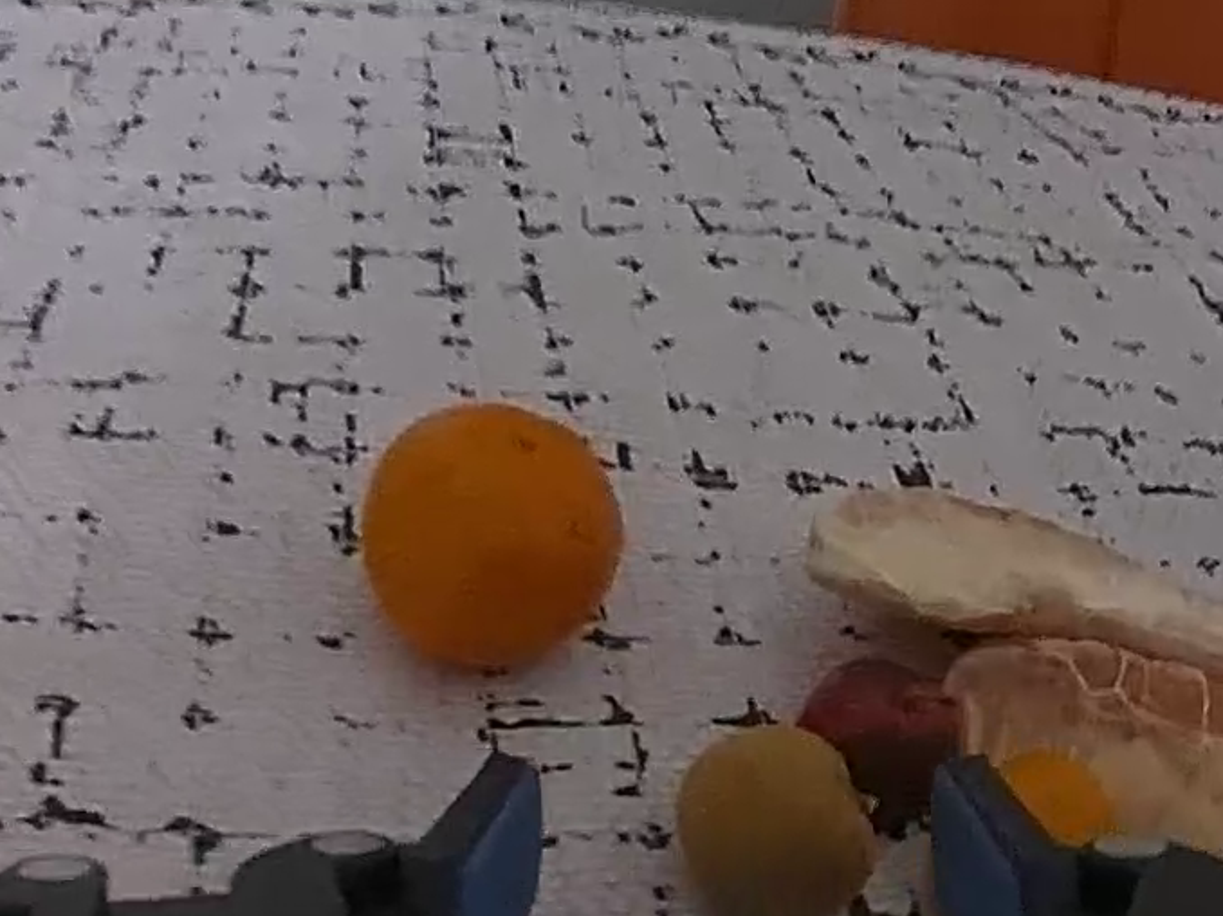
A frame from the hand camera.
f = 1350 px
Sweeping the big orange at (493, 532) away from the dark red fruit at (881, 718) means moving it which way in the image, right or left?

left

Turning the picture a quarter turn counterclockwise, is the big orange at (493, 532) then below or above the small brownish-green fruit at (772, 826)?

below

